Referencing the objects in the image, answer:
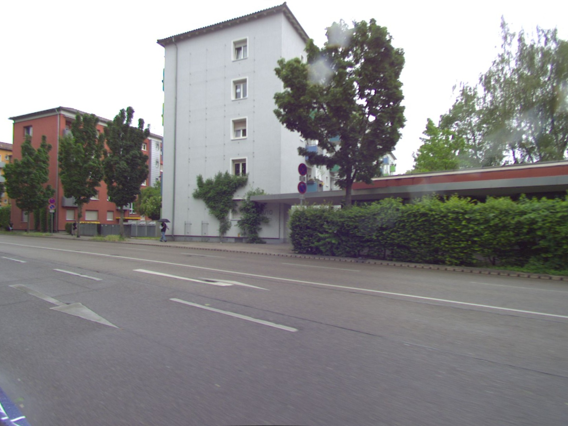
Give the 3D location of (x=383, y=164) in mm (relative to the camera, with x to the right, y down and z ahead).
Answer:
(4416, -2109, 16031)

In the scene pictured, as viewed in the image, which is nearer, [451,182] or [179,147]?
[451,182]

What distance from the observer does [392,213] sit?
13.6 meters

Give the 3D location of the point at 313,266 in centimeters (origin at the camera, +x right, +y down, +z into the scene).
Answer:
(98, 176, 1200)

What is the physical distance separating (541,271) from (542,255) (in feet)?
1.85

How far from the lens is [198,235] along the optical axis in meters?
25.9

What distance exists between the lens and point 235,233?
24537 mm

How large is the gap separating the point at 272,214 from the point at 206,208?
5.33 metres

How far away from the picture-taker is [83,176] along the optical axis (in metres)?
31.5

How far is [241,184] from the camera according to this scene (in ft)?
79.5

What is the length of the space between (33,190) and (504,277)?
44.0 metres

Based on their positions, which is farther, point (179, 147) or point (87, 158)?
point (87, 158)

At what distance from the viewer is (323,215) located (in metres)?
16.1

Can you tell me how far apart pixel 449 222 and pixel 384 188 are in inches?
186

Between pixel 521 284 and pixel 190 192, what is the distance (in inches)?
860

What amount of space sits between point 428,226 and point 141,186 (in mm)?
22246

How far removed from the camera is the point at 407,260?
13405mm

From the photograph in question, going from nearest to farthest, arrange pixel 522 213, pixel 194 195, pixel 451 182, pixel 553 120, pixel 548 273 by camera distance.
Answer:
pixel 548 273
pixel 522 213
pixel 451 182
pixel 194 195
pixel 553 120

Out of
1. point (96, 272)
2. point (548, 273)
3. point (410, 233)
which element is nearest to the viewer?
point (96, 272)

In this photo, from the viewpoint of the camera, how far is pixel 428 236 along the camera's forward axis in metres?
12.8

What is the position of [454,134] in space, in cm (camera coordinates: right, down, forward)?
(1482, -661, 3138)

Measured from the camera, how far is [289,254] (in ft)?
55.8
